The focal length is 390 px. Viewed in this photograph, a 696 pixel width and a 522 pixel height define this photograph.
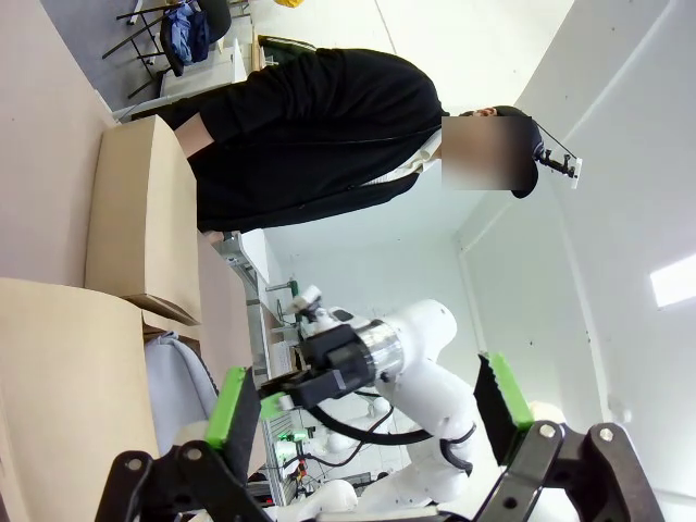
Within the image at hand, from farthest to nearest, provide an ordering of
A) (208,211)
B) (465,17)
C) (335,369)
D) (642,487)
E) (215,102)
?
(465,17), (208,211), (215,102), (335,369), (642,487)

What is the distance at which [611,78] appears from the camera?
1854mm

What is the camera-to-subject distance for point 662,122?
5.064ft

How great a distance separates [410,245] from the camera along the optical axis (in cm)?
419.8

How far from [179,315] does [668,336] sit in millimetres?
2296

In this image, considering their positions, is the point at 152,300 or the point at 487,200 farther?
the point at 487,200

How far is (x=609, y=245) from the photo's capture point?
2.115 m

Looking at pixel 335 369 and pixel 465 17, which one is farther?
pixel 465 17

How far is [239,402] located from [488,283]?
389.4 centimetres

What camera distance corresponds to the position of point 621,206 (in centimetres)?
197.9

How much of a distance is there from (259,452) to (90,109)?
972 mm

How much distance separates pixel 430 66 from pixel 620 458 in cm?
300.2

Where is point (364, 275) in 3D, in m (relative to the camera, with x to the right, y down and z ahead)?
(0.174, 0.090, 4.049)

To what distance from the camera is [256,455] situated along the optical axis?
3.261ft

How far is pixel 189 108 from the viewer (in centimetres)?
68.6

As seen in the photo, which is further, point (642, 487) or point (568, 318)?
point (568, 318)

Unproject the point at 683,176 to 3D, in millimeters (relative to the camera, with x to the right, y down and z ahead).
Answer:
(1735, -466, 1466)

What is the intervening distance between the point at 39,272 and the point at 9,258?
44mm

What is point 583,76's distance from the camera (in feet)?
6.923

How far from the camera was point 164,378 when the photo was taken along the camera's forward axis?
0.387 metres

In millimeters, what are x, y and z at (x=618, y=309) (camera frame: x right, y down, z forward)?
(1677, 263, 2039)

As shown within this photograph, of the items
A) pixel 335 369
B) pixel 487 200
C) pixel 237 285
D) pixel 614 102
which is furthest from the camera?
pixel 487 200

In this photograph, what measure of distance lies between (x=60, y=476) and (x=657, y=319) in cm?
246.1
